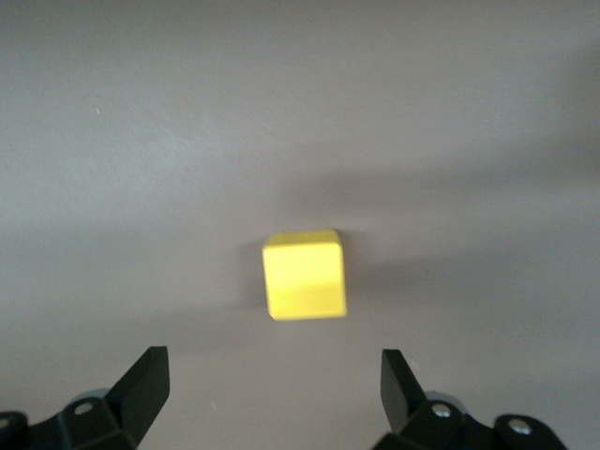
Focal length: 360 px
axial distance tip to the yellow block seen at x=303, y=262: 0.07 m
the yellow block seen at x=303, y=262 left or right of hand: Right
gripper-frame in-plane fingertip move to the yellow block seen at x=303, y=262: Right by 0.01 m; up by 0.03 m
